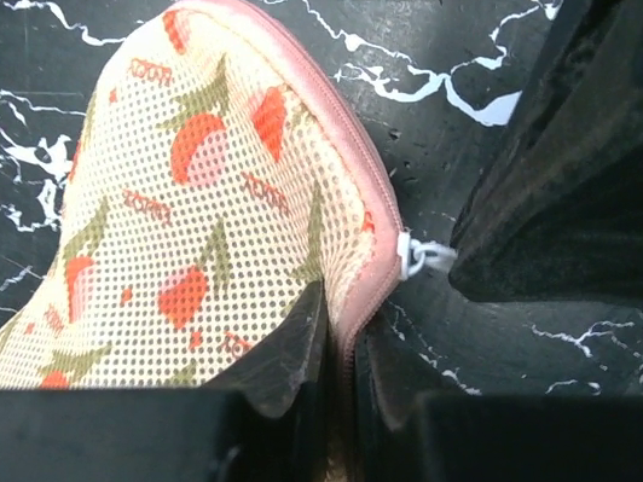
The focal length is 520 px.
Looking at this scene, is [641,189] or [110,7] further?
[110,7]

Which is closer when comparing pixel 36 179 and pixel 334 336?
pixel 334 336

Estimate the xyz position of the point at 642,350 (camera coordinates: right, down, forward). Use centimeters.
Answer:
(13.8, 4.7, 21.6)

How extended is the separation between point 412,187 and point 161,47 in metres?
0.112

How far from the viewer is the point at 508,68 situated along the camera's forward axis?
0.691ft

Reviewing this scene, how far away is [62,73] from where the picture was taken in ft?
0.795

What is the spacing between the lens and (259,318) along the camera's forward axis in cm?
15.8

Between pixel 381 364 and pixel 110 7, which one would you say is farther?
pixel 110 7

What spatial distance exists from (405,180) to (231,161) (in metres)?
0.086

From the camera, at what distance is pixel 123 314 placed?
0.175 meters

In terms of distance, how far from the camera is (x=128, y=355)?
173 mm

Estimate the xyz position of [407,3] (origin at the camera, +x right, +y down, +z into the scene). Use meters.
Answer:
(0.036, -0.099, 0.214)

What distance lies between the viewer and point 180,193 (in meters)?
0.172

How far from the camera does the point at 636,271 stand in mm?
88

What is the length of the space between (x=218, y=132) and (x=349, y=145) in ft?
0.206

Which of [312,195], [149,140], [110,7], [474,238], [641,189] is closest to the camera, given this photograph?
[641,189]

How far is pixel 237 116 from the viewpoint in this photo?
0.163 meters

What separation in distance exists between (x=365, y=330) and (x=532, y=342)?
0.145 meters

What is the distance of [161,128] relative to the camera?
0.172 meters

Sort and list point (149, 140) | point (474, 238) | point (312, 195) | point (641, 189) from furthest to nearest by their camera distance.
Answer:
point (149, 140), point (312, 195), point (474, 238), point (641, 189)

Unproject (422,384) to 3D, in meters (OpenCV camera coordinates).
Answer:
(0.015, 0.022, 0.078)

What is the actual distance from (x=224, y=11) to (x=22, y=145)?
153 mm

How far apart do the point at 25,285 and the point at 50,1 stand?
0.133 metres
